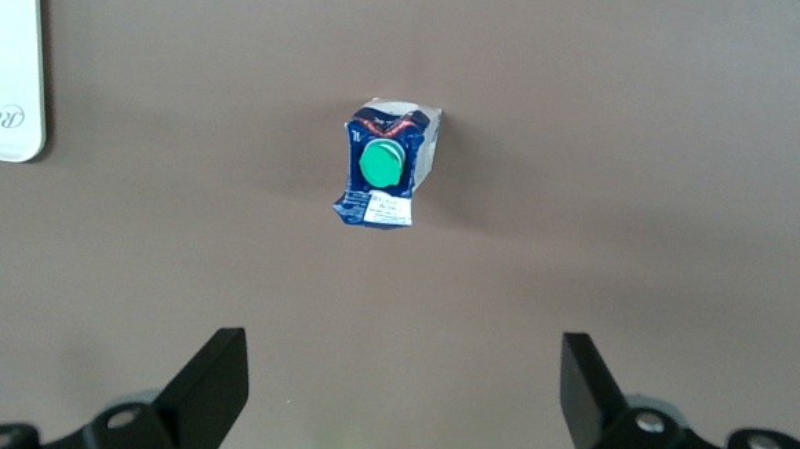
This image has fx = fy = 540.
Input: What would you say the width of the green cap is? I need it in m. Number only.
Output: 0.033
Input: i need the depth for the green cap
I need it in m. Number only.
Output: 0.384
